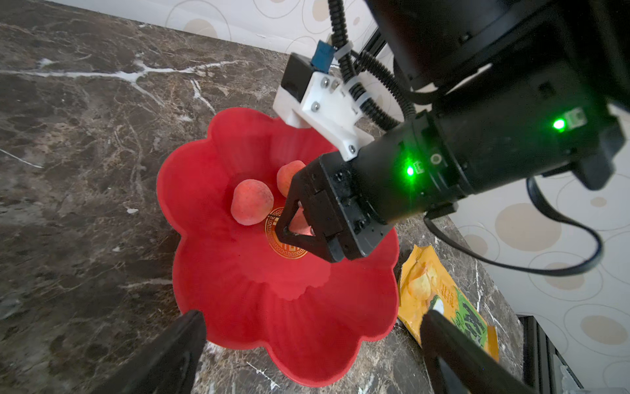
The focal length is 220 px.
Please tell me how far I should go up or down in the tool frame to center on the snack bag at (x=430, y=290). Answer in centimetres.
16.3 centimetres down
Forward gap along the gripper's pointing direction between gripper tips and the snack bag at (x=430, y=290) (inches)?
6.2 inches
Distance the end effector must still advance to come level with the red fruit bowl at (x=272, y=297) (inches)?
3.2 inches
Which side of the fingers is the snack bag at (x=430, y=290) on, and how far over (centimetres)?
16.6 centimetres right
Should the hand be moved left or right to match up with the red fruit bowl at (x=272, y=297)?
left
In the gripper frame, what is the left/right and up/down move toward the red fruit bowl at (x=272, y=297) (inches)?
1.5 inches left and 3.3 inches down
